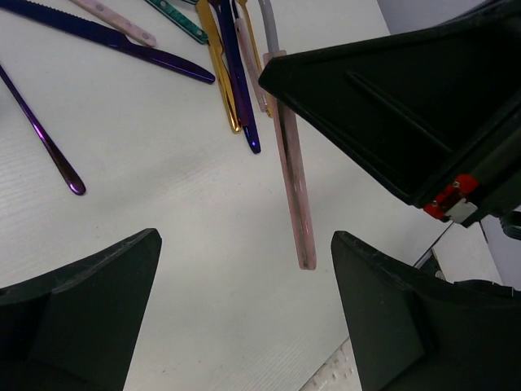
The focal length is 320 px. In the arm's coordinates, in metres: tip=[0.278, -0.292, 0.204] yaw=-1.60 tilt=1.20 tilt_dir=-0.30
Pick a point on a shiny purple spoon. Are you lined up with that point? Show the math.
Shiny purple spoon: at (73, 179)
Where the gripper would land if lowered vertically: (143, 256)
Offset right in the picture ~ -0.066 m
Offset up in the picture ~ 0.063 m
Picture right, in the arm's axes = (cos(yaw), sin(yaw)) = (cos(-1.60), sin(-1.60)) = (-0.029, -1.000)
Picture up, in the arm's axes = (-sin(yaw), cos(yaw)) = (1.000, -0.029)
Move = offset right * picture right + offset up * picture up = -0.066 * (-0.029, -1.000) + 0.063 * (1.000, -0.029) = (0.065, 0.064) m
Goal = tip + move = (0.278, -0.292) + (0.065, 0.064) = (0.343, -0.228) m
Distance to move = sqrt(0.065**2 + 0.064**2) = 0.091 m
Lined up (within 0.02 m)? 0.091 >= 0.02, so no
